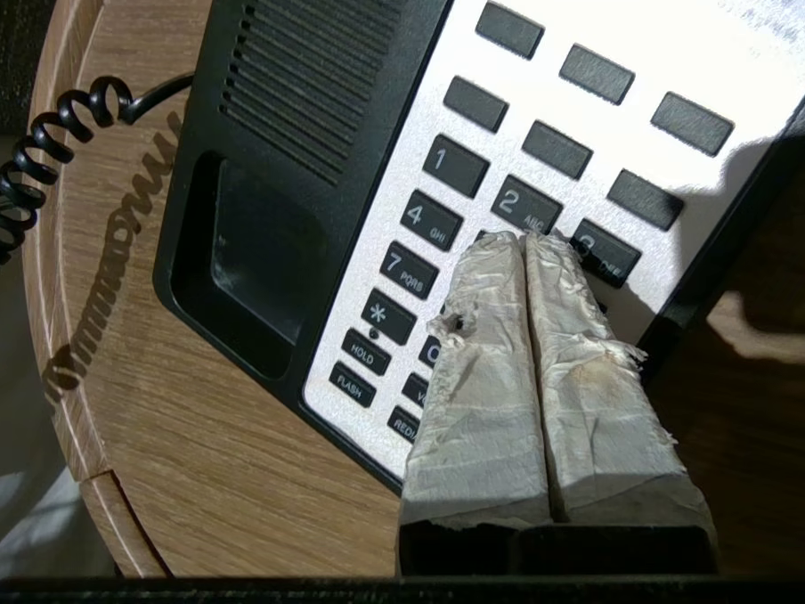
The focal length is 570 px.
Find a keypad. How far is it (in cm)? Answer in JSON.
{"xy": [525, 206], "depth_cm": 12.8}
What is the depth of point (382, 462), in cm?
16.3
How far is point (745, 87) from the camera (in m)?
0.11
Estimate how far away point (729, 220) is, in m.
0.11
